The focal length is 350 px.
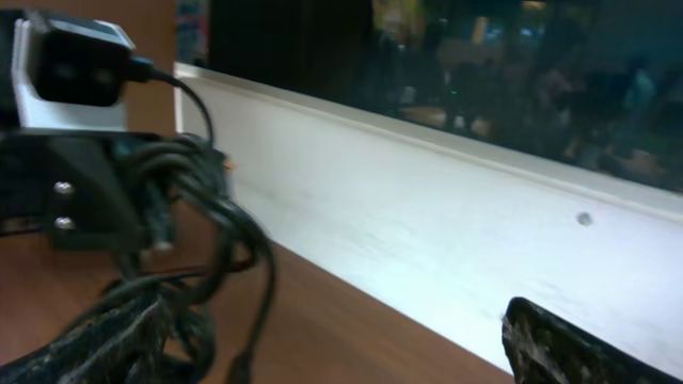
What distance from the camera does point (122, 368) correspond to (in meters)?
0.076

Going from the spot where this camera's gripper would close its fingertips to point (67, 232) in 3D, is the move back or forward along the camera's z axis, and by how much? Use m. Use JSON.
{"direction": "forward", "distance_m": 0.097}

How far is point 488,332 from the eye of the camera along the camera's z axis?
2.119 ft

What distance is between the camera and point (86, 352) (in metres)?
0.065

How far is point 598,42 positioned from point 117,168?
0.616 m

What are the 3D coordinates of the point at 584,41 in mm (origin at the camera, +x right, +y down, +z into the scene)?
(360, -219, 503)

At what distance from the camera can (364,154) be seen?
0.707m

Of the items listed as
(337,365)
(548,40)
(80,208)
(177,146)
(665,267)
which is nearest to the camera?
(177,146)

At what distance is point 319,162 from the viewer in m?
0.782

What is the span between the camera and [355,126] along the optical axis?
0.704 meters

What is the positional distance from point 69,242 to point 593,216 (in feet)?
2.003

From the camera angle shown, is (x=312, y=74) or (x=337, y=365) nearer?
(x=337, y=365)

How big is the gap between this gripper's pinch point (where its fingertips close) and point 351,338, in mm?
628

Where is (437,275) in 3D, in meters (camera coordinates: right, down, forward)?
(0.193, 0.168, 0.679)

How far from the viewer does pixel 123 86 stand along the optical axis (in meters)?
0.211

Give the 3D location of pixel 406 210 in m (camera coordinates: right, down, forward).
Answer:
(0.132, 0.040, 0.683)

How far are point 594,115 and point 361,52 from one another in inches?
17.18

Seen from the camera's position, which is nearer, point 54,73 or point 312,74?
point 54,73

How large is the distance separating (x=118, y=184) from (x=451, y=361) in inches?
26.07

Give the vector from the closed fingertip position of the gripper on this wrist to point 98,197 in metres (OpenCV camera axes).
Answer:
(-0.124, -0.031, 0.083)

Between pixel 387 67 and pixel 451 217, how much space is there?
323mm

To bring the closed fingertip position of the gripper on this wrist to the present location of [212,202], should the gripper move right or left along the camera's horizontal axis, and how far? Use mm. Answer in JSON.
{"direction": "left", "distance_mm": 54}

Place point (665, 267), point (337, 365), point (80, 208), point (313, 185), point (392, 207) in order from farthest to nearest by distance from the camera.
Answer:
point (313, 185), point (392, 207), point (337, 365), point (665, 267), point (80, 208)

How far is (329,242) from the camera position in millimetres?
825

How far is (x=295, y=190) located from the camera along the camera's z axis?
850mm

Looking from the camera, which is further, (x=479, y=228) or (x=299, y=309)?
(x=299, y=309)

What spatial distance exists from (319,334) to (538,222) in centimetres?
43.9
